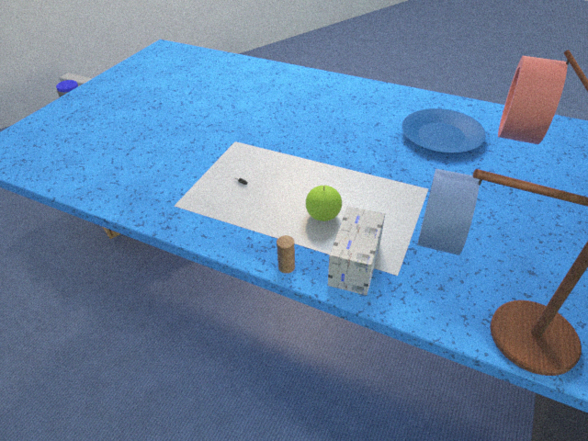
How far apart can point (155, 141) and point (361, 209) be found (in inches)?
22.96

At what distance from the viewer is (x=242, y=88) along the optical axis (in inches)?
50.34

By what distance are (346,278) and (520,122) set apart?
0.343m

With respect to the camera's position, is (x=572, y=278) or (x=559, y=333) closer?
(x=572, y=278)

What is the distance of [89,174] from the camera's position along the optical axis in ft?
3.281

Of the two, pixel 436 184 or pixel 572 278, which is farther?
pixel 572 278

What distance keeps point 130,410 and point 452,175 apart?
135.3 cm

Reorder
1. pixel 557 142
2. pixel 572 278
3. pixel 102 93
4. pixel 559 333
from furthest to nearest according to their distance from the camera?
1. pixel 102 93
2. pixel 557 142
3. pixel 559 333
4. pixel 572 278

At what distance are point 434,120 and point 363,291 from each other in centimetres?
58.3

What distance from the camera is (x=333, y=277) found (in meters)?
0.736

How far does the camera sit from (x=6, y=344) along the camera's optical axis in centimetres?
162.4

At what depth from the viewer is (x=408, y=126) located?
1088 mm

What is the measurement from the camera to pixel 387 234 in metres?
0.843

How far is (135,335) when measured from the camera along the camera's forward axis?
1638mm

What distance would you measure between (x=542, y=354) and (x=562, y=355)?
2.8cm

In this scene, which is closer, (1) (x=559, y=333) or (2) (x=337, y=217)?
(1) (x=559, y=333)

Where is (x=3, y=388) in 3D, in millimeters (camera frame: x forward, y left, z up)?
(1502, 985, -568)

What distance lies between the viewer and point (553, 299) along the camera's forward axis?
1.993ft

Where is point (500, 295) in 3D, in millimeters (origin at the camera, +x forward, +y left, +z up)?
(737, -343, -124)

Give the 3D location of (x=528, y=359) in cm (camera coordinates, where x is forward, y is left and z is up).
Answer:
(63.7, -33.8, -20.0)

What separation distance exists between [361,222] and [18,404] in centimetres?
137.9

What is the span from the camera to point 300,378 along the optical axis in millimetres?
1506

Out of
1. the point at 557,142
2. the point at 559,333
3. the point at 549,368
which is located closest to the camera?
the point at 549,368
